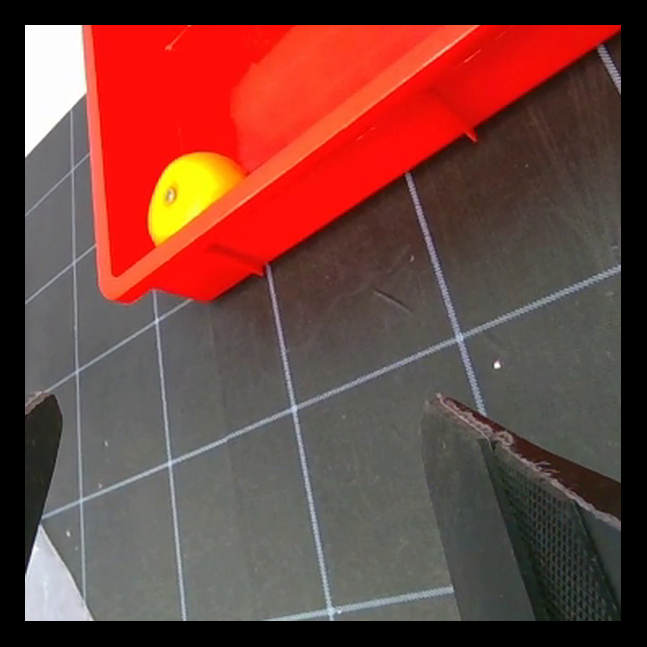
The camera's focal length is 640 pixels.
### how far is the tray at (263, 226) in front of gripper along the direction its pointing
Around 0.194 metres

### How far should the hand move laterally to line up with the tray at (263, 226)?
0.010 metres to the right

